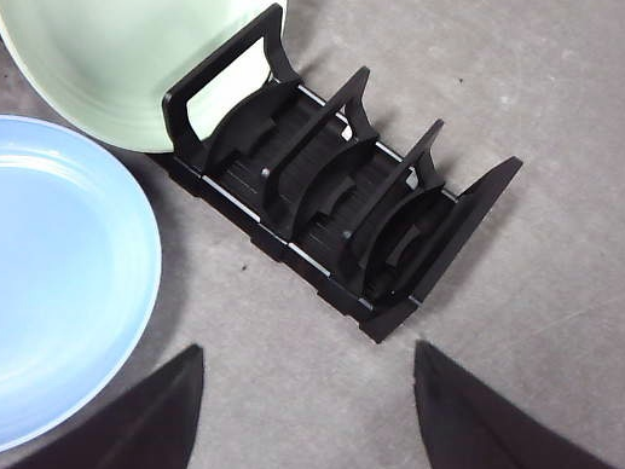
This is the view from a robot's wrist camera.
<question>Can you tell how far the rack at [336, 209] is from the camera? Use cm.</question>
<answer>~36.8 cm</answer>
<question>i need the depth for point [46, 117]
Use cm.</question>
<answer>~37.2 cm</answer>
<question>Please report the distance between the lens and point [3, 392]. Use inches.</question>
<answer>~11.5 in</answer>
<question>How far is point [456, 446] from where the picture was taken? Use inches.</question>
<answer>~3.7 in</answer>
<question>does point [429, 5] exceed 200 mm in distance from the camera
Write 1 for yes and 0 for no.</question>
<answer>1</answer>
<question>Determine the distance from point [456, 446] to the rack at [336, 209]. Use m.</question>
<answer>~0.278 m</answer>
